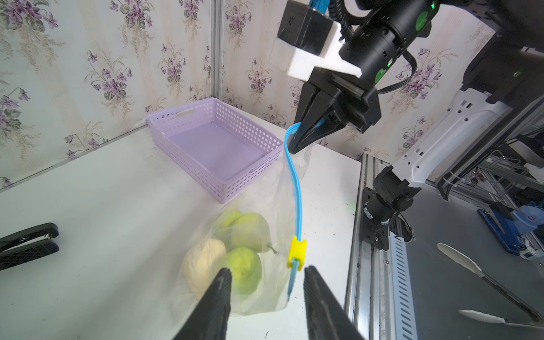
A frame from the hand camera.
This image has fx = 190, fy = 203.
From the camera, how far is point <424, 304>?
0.40 m

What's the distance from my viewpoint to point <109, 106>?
0.56 m

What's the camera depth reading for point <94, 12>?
0.45 m

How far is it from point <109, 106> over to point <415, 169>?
0.82 m

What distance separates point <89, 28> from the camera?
0.46 m

